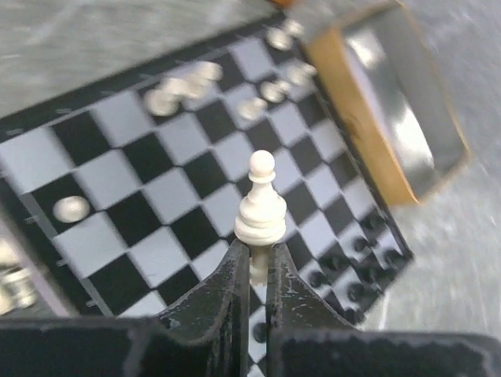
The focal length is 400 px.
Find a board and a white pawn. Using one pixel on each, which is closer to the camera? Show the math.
Board: pixel (110, 180), depth ≈ 27.2 cm
White pawn: pixel (261, 202), depth ≈ 13.5 cm
Comparison: 13.5 < 27.2
Closer to the camera: white pawn
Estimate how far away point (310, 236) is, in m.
0.36
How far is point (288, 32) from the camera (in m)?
0.34
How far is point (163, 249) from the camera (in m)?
0.28
